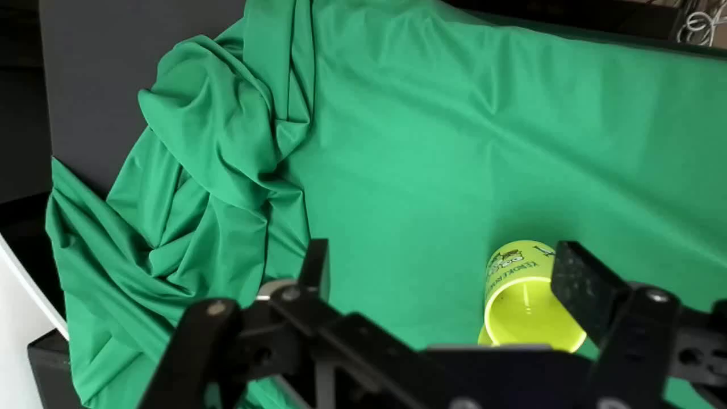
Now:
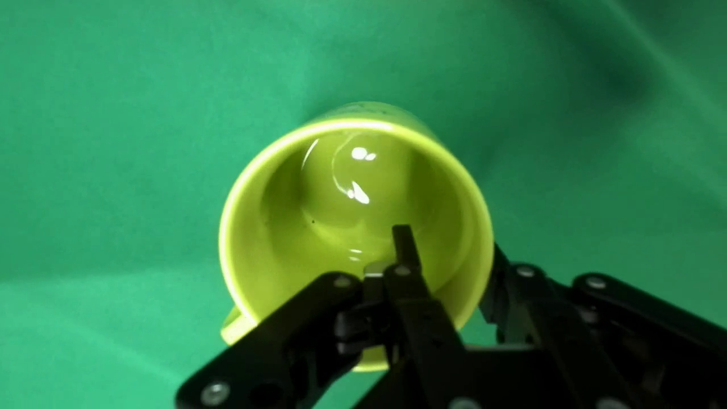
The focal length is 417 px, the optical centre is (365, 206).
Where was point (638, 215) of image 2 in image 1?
[679, 272]
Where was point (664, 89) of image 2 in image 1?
[673, 212]
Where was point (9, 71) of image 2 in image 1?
[363, 246]
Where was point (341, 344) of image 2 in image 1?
on the gripper
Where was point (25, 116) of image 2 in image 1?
[369, 263]
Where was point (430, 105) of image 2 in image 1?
[552, 235]
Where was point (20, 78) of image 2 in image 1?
[367, 249]
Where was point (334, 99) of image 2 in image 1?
[505, 238]
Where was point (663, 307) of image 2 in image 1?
on the gripper
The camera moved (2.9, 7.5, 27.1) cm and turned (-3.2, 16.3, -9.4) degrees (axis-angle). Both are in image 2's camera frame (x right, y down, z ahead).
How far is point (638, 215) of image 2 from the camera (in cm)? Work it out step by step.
Match in image 1: (679, 272)
Lens distortion: small
With the camera's turn undone = (679, 272) rotated by (3.2, -16.3, 9.4) degrees = (511, 274)
Disparity in x = 511 - 638 = -127 px
Pixels from centre = 511 - 365 = 146 px
Depth = (focal length × move right - pixels from centre × move ahead) / disparity = (417 × 2.9 - 146 × 27.1) / (-127) = (1209.3 - 3956.6) / (-127) = -2747.3 / (-127) = 21.6 cm
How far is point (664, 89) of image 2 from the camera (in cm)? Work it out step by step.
Match in image 1: (673, 212)
Lens distortion: small
With the camera's turn undone = (673, 212) rotated by (3.2, -16.3, 9.4) degrees = (516, 224)
Disparity in x = 516 - 664 = -148 px
Pixels from centre = 516 - 365 = 151 px
Depth = (focal length × move right - pixels from centre × move ahead) / disparity = (417 × 2.9 - 151 × 27.1) / (-148) = (1209.3 - 4092.1) / (-148) = -2882.8 / (-148) = 19.5 cm
